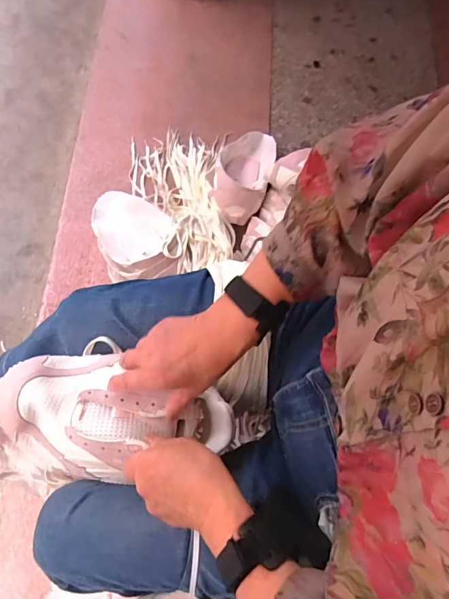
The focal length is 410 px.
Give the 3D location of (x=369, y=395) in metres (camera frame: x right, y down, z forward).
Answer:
(0.087, 0.057, 0.249)

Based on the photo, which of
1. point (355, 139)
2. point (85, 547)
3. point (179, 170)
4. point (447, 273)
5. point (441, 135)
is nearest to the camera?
point (447, 273)

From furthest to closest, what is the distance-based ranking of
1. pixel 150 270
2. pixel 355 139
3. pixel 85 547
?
pixel 150 270, pixel 85 547, pixel 355 139

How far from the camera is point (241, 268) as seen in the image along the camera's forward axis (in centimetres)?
52.2

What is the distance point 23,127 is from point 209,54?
575mm

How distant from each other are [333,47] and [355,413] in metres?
1.399

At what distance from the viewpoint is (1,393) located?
414 mm

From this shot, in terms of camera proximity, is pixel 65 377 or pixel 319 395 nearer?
pixel 319 395

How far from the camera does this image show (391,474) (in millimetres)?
258

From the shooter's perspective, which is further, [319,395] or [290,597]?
[319,395]

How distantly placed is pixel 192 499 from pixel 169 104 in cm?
104.7

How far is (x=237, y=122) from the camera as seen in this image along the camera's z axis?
114.7 cm

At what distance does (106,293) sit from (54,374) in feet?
0.368

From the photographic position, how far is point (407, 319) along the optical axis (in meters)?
0.221

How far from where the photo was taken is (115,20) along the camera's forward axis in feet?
3.826

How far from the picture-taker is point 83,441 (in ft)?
1.313

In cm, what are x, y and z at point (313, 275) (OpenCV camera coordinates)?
(7.5, -2.2, 35.2)

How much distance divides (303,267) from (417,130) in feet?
0.419

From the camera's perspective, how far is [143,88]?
3.707 feet

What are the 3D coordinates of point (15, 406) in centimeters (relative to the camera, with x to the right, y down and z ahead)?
(-21.1, 10.7, 40.5)

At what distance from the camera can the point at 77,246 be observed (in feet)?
3.154

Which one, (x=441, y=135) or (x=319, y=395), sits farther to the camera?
(x=319, y=395)

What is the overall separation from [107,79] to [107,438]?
1.068m
